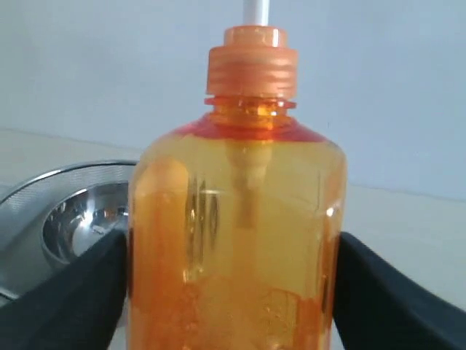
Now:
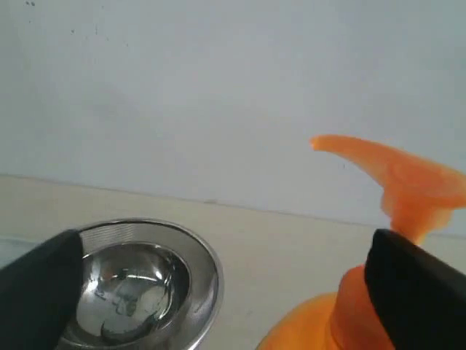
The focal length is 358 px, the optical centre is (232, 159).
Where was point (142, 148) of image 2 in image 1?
[131, 101]
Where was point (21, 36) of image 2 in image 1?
out of view
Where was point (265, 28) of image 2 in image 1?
out of view
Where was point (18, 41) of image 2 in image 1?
out of view
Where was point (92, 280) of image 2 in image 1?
[86, 215]
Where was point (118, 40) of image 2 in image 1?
out of view
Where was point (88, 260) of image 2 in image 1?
[82, 196]
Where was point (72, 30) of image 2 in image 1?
out of view
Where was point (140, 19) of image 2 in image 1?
out of view
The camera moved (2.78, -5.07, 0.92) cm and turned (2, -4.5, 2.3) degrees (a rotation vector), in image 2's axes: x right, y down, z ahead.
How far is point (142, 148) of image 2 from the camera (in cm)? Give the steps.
Same point in image 1: (131, 101)
Lens distortion: small
Corrected for the turn = (131, 101) rotated by (-2, 4.5, -2.3) degrees = (159, 118)
Parallax in y = 118 − 148 = -30 px
Pixels from centre = 118 − 159 = -41 px
Depth = (focal length × move down − pixels from centre × move ahead) ÷ parallax = (358 × (-5.07) − (-41) × 0.92) ÷ (-30) = (-1815.06 − (-37.72)) ÷ (-30) = -1777.34 ÷ (-30) = 59.2 cm
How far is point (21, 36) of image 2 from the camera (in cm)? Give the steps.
Same point in image 1: out of view, so can't triangulate
Depth ≈ 54.4 cm
